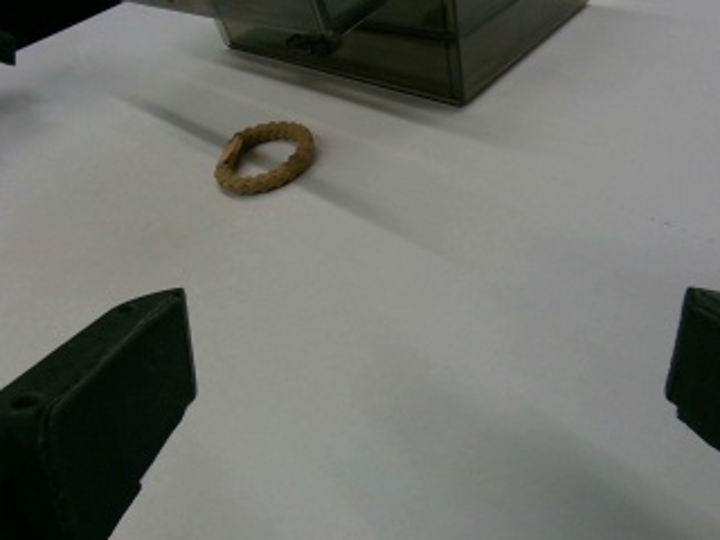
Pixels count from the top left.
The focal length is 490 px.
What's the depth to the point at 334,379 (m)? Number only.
0.161

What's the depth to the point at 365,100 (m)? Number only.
0.286

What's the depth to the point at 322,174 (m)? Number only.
0.243

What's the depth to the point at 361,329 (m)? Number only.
0.172

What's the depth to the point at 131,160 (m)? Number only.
0.302

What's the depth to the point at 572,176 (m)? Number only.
0.199

